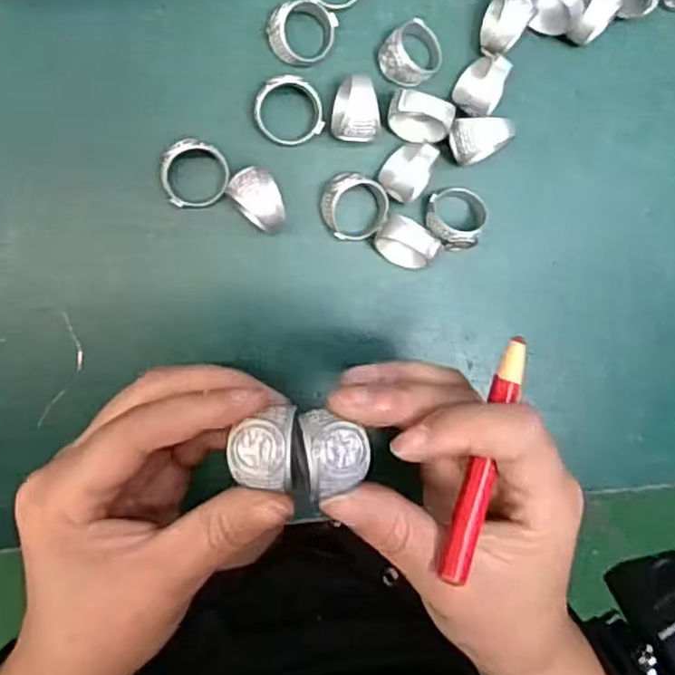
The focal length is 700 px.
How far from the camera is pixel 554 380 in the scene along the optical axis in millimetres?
308

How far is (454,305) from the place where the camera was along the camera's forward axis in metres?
0.298

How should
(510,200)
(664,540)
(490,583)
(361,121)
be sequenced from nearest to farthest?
(490,583), (361,121), (510,200), (664,540)

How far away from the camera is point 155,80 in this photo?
275 millimetres

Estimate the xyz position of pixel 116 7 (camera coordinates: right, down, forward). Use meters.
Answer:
(-0.089, -0.133, 0.270)

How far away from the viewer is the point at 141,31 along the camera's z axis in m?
0.272

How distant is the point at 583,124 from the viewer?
0.302 meters

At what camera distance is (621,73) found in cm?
30.1

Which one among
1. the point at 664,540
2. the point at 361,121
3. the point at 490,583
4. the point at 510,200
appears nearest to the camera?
the point at 490,583

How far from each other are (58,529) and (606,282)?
9.24 inches

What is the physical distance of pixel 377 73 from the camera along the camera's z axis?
286 millimetres

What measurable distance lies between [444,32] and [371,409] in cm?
17.6

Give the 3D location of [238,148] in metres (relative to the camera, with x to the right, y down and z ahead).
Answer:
(-0.041, -0.079, 0.282)

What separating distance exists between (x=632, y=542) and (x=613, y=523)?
4.0 cm

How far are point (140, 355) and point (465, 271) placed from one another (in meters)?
0.138

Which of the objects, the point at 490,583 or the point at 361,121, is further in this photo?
the point at 361,121

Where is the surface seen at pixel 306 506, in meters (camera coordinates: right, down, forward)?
(-0.009, 0.047, 0.208)

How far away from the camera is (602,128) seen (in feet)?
0.993

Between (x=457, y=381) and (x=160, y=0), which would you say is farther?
(x=160, y=0)

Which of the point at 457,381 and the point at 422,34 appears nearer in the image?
the point at 457,381

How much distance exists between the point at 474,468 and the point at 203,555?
3.25 inches

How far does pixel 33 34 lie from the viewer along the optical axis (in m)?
0.267

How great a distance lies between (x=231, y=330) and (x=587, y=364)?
0.153 metres
